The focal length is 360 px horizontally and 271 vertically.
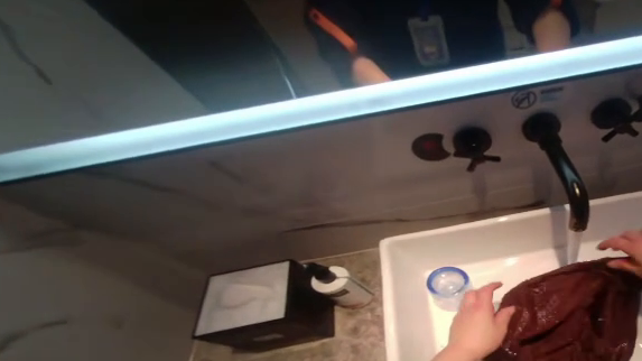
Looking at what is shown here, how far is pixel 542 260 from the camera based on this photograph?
535mm

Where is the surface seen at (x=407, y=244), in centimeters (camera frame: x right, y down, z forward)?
(11.7, 12.4, 55.9)

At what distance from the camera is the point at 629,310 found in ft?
1.190

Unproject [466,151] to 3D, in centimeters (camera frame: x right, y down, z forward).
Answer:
(19.5, -6.5, 51.9)

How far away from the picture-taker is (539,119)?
47.2 centimetres

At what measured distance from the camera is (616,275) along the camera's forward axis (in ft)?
1.230

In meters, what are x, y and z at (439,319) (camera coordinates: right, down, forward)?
(0.174, 0.309, 0.567)

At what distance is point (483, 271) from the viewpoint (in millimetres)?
562

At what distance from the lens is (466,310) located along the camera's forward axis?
1.292ft

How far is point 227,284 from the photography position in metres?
0.694

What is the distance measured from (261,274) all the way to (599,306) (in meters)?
0.554

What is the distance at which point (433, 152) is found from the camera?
1.786 ft

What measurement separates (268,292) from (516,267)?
0.410 metres

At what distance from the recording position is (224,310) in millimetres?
639

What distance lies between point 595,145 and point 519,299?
1.131 feet
